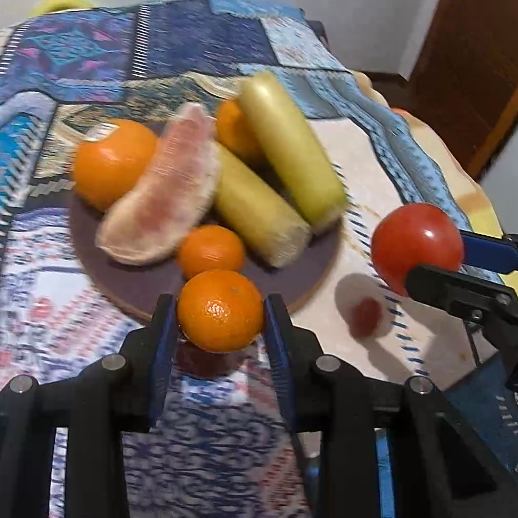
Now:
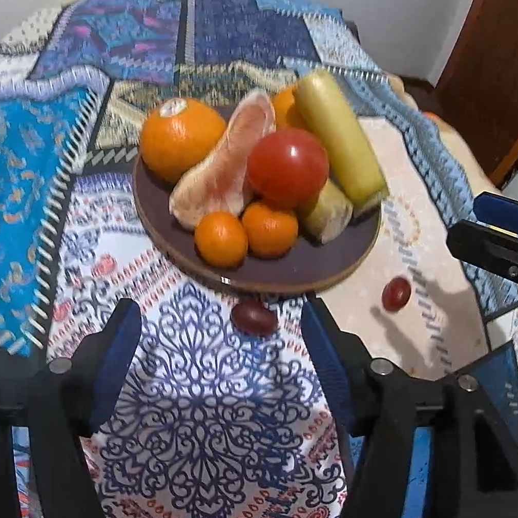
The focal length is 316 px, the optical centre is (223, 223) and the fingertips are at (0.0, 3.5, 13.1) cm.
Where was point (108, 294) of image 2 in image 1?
[45, 339]
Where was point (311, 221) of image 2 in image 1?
[261, 244]
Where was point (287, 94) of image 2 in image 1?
[232, 104]
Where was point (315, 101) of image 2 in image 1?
[261, 110]
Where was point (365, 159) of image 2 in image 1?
[318, 170]
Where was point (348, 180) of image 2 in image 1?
[300, 195]
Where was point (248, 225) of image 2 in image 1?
[188, 255]
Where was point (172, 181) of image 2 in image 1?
[105, 212]
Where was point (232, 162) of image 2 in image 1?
[165, 187]
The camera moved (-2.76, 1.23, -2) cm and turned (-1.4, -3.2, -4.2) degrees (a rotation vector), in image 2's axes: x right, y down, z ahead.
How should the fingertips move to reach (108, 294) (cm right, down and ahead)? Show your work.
In image 1: (45, 339)
Lens distortion: too large to triangulate
Depth by eye ≈ 17.9 cm
Right of the camera ≈ -7.0 cm
Down from the camera ≈ 4.3 cm
From the fingertips = (right, down, depth) − fingertips = (-7.0, 4.3, 17.9) − (0.0, 3.5, 13.1) = (-7.0, 0.8, 4.8) cm
Would closing now pinch that exact spot? no
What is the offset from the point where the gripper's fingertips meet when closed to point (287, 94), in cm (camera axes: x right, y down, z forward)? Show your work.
In image 1: (232, 104)
Lens distortion: too large to triangulate
Depth by eye ≈ 24.7 cm
Right of the camera ≈ 5.4 cm
Down from the camera ≈ -10.9 cm
From the fingertips = (right, down, depth) − fingertips = (5.4, -10.9, 24.7) − (0.0, 3.5, 13.1) = (5.4, -14.4, 11.6) cm
Would closing now pinch that exact spot? no
